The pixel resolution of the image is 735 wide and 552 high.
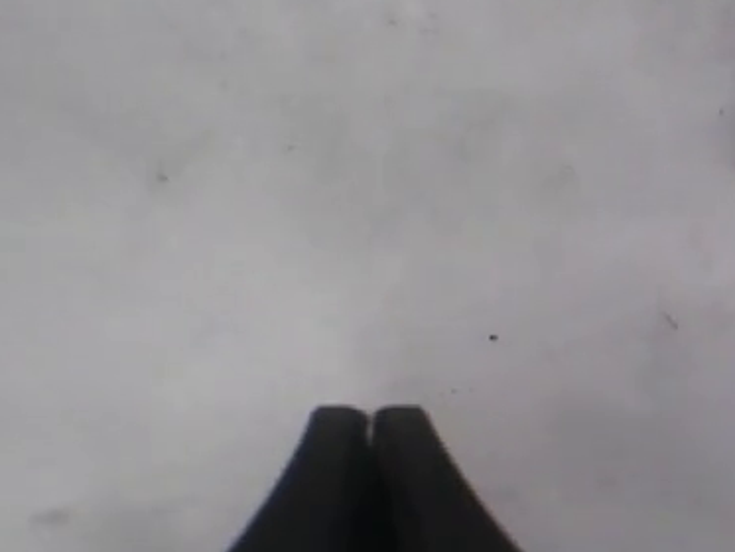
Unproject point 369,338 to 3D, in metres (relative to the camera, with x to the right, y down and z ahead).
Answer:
(0.000, 0.014, 0.218)

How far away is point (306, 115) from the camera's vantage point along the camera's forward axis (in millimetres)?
211

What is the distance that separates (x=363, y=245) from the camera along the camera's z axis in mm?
215

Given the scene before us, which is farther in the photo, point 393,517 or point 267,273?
point 267,273

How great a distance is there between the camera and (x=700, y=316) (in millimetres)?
217

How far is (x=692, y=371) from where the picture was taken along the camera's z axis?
21.9cm

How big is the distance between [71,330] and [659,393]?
0.132m

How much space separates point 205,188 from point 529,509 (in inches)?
4.05

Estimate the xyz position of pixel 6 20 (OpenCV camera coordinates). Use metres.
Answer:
(-0.078, -0.055, 0.208)

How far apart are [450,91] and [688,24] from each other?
5.4 centimetres

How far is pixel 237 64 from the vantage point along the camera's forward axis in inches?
8.24

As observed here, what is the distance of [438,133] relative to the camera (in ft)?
0.692

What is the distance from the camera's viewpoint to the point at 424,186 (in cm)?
21.3

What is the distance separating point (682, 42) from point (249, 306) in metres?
0.112

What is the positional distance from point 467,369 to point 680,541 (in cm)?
6.3

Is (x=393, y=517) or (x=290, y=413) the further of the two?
(x=290, y=413)

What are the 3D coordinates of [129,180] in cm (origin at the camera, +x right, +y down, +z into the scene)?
(-5.3, -2.1, 21.3)

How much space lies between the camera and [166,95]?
0.210 m

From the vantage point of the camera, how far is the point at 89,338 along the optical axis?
0.717 ft

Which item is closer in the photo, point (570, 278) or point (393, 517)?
point (393, 517)

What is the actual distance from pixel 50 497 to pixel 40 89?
9.2 cm
